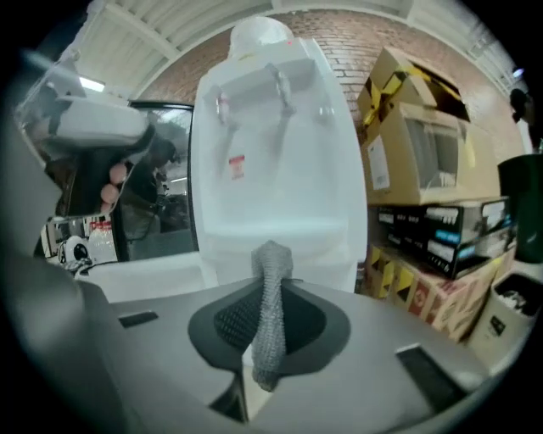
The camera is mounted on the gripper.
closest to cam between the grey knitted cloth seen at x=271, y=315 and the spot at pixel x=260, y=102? The grey knitted cloth seen at x=271, y=315, by the look of it.
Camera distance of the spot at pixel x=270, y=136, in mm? 207mm or so.
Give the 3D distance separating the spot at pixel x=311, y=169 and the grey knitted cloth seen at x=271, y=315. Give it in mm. Just about 199mm.
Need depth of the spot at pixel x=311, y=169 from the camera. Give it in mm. It's about 197mm away.
